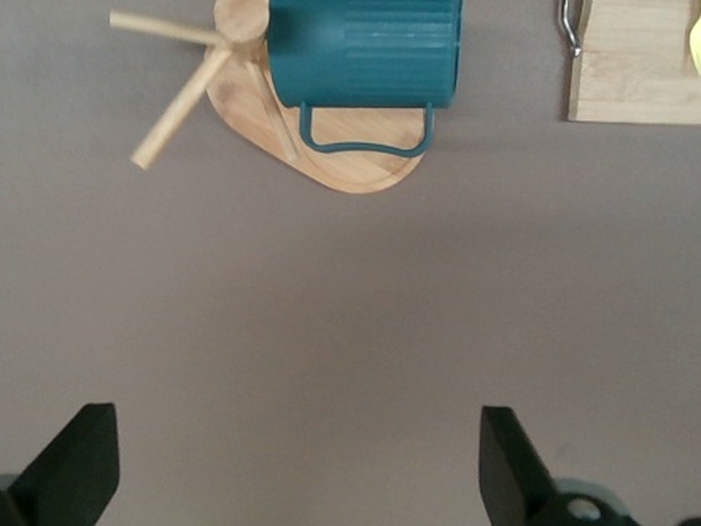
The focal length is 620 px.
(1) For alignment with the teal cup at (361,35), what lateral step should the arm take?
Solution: 23 mm right, approximately.
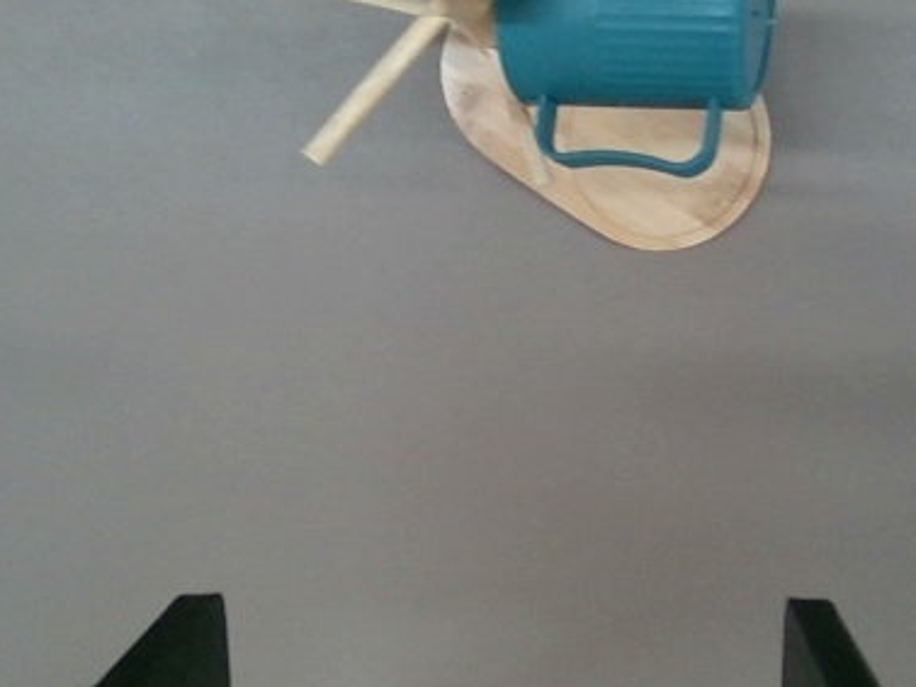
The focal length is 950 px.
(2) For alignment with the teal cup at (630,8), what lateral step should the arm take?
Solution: 35 mm right, approximately.
